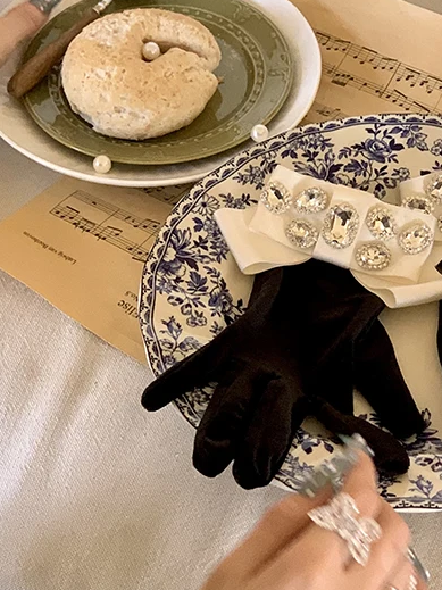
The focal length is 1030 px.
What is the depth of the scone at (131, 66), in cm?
71.5
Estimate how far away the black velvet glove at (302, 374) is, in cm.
57.6
